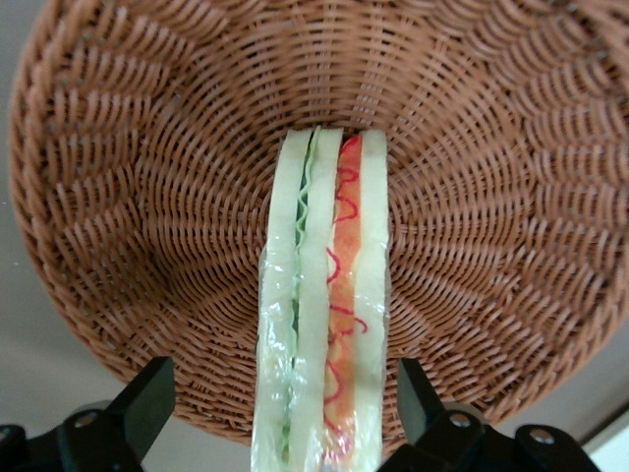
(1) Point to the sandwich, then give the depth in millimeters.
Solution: (324, 306), 149 mm
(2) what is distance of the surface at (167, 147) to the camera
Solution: approx. 198 mm
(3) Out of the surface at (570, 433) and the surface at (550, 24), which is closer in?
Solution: the surface at (550, 24)
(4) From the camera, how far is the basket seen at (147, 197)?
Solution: approx. 215 mm
